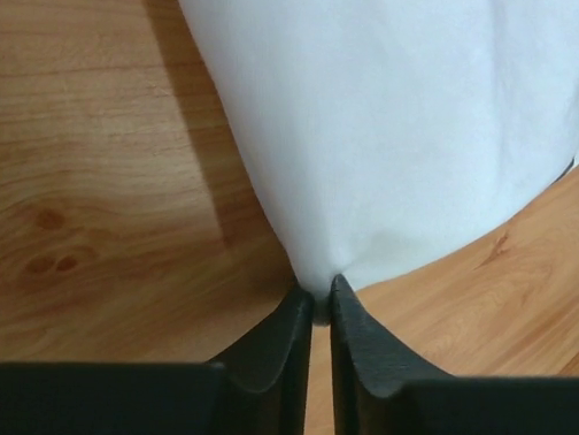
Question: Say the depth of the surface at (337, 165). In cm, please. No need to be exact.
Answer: 13 centimeters

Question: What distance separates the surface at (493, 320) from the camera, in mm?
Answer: 233 millimeters

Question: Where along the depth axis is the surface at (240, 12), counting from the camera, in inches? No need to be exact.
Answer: 4 inches

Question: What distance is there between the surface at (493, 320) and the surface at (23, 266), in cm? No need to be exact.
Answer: 22 centimeters

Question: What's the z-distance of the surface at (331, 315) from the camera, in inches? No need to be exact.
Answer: 5 inches

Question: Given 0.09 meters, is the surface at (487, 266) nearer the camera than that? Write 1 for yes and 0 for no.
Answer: 0

